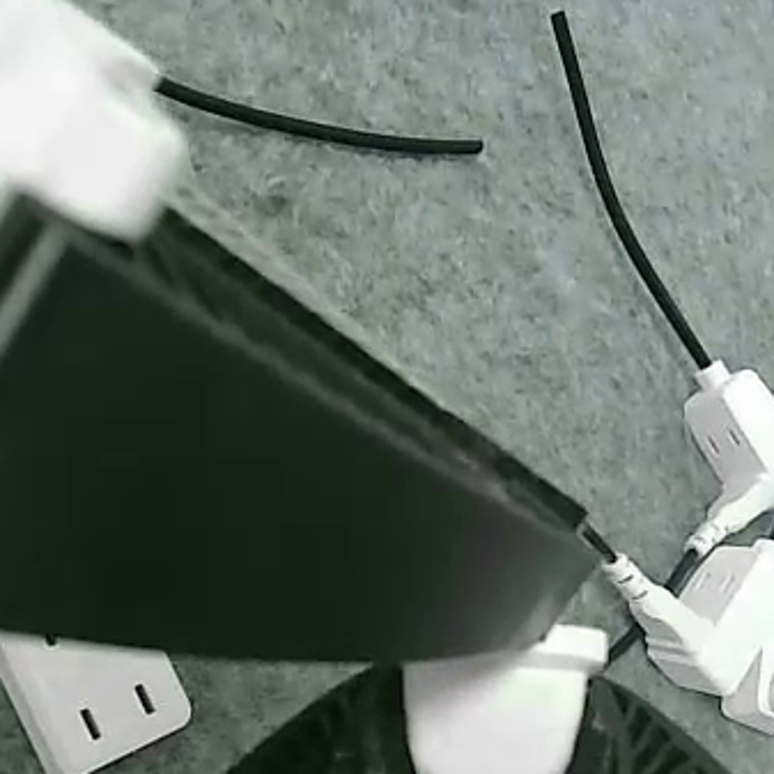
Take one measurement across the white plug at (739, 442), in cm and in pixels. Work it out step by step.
Real size ≈ 5.8 cm
Edges: (738, 372), (741, 528)
Size in the image = √((741 - 738)² + (528 - 372)²) = 156 px
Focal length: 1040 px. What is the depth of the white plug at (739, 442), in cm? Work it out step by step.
Depth = focal length × real size / size in the image = 1040 × 5.8 / 156 = 38.7 cm
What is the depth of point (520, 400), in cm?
35.7
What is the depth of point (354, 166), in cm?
34.1
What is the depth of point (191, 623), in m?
0.07
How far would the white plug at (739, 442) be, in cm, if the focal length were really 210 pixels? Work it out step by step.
Depth = focal length × real size / size in the image = 210 × 5.8 / 156 = 7.8 cm
